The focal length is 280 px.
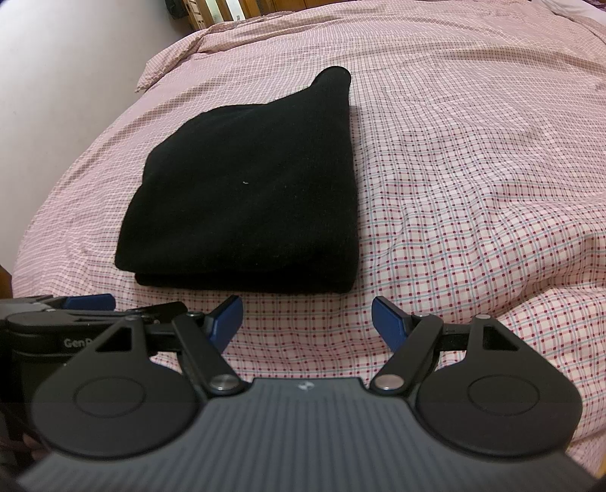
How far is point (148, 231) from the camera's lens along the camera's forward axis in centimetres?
19.9

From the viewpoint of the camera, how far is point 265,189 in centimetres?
16.8

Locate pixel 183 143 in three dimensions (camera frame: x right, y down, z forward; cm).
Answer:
(-10.9, -8.2, 22.2)

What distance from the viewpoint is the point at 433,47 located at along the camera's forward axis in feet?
1.31

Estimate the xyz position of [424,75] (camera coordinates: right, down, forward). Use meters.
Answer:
(0.173, -0.238, 0.343)

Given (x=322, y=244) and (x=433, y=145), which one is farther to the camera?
(x=433, y=145)

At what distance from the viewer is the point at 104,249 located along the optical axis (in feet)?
0.88

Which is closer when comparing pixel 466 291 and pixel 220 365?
pixel 220 365

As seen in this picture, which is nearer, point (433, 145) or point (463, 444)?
point (463, 444)

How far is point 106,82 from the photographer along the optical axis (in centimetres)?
156.1

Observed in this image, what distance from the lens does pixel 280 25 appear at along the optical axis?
2.877ft

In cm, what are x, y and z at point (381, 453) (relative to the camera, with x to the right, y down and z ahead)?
(1.3, 3.9, 3.8)

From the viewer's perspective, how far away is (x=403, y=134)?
25.5cm

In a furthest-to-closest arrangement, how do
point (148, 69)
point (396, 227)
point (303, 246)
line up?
point (148, 69) → point (396, 227) → point (303, 246)

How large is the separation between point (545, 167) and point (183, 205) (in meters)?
0.30

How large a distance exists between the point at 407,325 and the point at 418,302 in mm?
79

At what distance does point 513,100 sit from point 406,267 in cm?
28.9

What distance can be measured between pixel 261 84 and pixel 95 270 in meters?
0.42

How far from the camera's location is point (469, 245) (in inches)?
6.54

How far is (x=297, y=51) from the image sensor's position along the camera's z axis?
54.4cm

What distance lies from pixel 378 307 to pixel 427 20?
88.4 centimetres

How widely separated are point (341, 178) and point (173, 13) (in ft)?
11.01

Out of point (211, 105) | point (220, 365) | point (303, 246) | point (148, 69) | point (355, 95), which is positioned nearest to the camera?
point (220, 365)
